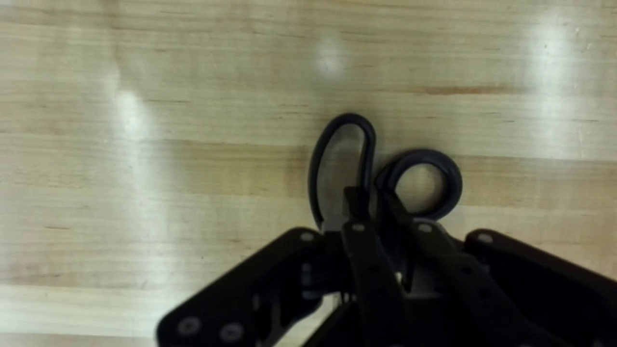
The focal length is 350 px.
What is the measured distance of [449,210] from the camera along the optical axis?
0.587 ft

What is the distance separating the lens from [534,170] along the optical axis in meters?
0.18

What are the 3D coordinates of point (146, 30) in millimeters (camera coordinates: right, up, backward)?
(-78, 69, -170)

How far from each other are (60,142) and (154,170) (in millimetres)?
47

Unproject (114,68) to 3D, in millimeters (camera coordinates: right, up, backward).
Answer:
(-95, 51, -172)

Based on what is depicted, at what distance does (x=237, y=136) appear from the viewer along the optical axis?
0.18 meters

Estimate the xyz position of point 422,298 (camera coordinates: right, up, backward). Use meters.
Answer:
(0.030, -0.033, -0.095)

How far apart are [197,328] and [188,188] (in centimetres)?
10.9

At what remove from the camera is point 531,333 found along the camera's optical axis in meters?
0.07

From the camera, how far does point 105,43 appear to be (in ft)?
0.56

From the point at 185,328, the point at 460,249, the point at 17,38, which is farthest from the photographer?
the point at 17,38

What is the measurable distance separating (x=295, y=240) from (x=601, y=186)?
0.17m

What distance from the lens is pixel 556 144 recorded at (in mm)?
180

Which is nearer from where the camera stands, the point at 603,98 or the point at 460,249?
the point at 460,249

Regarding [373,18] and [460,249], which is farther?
[373,18]

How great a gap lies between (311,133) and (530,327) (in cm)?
12.4

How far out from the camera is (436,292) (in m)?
0.10

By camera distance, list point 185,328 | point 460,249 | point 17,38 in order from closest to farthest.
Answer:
point 185,328 < point 460,249 < point 17,38

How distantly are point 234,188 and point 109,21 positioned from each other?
3.90 inches

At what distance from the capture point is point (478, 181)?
7.17 inches

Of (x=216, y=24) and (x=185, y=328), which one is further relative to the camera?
(x=216, y=24)

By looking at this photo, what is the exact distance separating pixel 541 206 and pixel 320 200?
115 mm

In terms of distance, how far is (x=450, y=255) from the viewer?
0.341 feet
